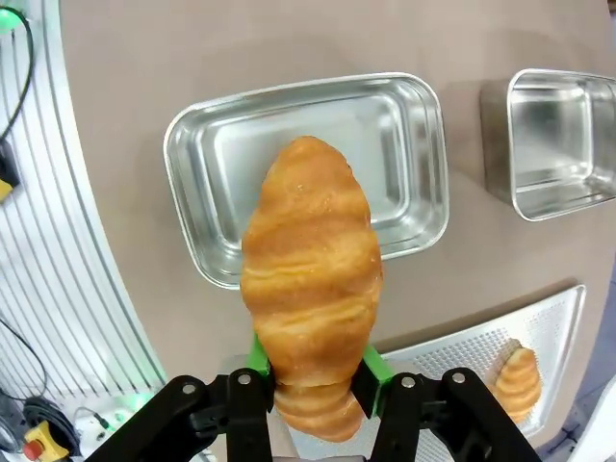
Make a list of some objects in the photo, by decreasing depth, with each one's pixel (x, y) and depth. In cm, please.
1. perforated silver metal tray: [548, 326]; 37.2 cm
2. deep silver metal container: [550, 136]; 28.8 cm
3. shallow silver metal tray: [388, 127]; 26.7 cm

